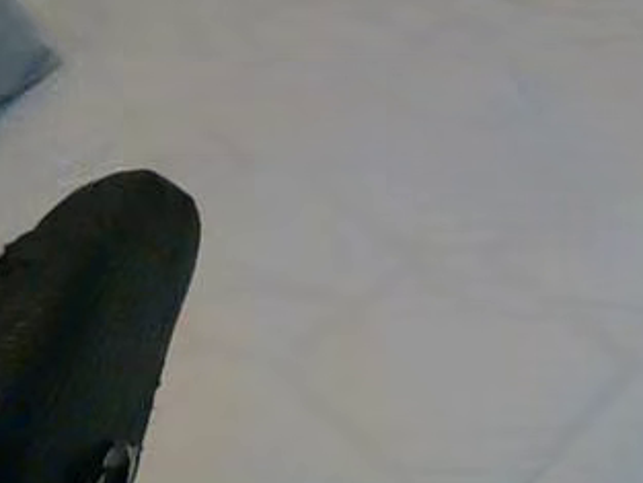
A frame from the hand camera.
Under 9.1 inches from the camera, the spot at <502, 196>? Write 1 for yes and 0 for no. 0
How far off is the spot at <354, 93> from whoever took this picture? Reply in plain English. Its depth is about 22.3 inches.
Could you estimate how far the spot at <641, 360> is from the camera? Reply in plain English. Close to 14.7 inches.
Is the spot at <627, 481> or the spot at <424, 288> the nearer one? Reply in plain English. Should be the spot at <627, 481>.
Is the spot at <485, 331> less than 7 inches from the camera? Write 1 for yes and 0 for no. 0
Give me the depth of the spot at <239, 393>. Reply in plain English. Its depth is about 14.8 inches.
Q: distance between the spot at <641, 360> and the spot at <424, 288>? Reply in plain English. About 4.2 inches apart.
